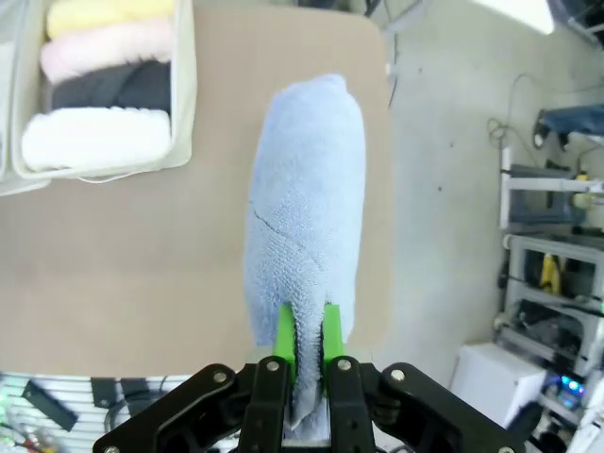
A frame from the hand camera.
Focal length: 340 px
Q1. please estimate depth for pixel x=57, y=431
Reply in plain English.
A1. 58.5 centimeters, roughly.

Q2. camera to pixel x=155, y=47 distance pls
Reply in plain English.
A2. Pixel x=155, y=47 sits about 36.1 centimeters away.

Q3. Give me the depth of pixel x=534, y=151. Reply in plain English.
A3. Somewhere near 182.1 centimeters.

